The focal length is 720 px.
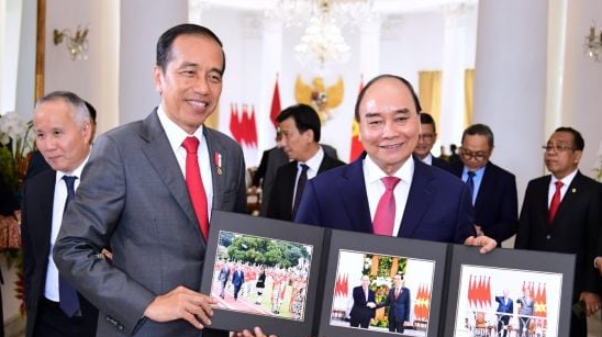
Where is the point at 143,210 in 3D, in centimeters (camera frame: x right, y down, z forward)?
(-43, 11, 198)

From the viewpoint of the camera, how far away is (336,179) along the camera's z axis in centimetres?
225

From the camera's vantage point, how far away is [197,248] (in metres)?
2.02

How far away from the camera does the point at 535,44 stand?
19.6 feet

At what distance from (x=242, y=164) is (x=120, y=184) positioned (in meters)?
0.41

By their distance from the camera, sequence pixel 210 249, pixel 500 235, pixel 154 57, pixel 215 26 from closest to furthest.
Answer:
pixel 210 249 < pixel 500 235 < pixel 154 57 < pixel 215 26

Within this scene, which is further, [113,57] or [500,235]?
[113,57]

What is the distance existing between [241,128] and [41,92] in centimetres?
1088

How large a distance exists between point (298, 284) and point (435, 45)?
16533mm

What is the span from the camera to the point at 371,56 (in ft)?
58.1

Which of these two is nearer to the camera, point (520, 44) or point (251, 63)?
point (520, 44)

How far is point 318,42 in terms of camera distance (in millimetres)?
14995

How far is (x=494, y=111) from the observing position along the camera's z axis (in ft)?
19.6

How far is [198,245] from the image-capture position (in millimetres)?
2018

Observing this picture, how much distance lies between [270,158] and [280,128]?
183 cm

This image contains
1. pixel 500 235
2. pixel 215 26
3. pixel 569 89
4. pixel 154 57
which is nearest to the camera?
pixel 500 235

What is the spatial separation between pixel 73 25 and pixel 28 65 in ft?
3.97

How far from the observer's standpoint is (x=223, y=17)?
1837 centimetres

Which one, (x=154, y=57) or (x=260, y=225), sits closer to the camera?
(x=260, y=225)

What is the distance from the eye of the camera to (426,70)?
17.9 metres

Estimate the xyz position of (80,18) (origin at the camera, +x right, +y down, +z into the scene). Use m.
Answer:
(-2.38, -1.63, 7.84)

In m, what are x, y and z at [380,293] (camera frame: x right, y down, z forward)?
(0.22, 0.35, 2.00)

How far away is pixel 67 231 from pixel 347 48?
1378cm
